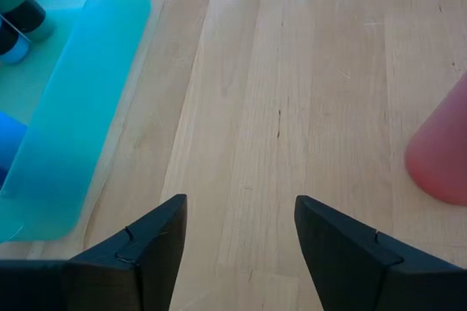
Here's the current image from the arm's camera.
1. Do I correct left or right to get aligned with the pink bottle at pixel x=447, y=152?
right
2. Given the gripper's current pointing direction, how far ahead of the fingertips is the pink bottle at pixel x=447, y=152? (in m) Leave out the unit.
0.021
